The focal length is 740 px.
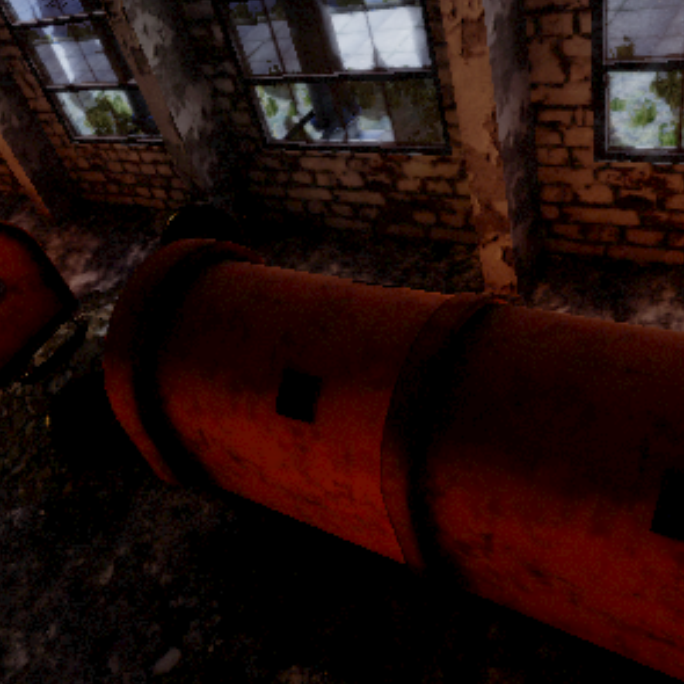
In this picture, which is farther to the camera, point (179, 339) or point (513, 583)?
point (179, 339)

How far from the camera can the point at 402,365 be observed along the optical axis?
5926mm

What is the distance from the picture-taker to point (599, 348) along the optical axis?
18.2 ft

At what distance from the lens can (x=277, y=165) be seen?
35.9ft

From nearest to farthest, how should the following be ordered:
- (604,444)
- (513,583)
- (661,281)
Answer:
(604,444) < (513,583) < (661,281)

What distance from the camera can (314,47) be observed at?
1051 centimetres

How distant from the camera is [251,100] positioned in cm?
1033

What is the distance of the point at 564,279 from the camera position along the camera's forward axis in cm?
930

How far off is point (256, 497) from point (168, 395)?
1.48 m

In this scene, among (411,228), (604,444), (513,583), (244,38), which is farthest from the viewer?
(244,38)

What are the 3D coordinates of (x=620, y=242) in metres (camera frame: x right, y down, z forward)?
(3.05, -1.08, 9.08)

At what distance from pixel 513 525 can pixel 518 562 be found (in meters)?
0.45

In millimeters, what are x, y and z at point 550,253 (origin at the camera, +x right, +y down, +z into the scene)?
(2460, -1028, 9671)

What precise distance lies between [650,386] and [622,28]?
10.9 meters

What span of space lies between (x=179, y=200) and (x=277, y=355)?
23.2 feet

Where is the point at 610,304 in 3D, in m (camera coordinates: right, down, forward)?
(2.89, -0.36, 8.81)

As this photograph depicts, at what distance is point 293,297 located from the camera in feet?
22.5

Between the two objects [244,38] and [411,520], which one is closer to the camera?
[411,520]

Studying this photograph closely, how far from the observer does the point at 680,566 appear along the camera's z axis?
4.91m

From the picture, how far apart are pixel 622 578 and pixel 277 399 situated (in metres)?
2.94

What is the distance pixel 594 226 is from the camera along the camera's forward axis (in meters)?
9.09

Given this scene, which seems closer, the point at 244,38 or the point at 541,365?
the point at 541,365

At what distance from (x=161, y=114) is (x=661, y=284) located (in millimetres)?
6560
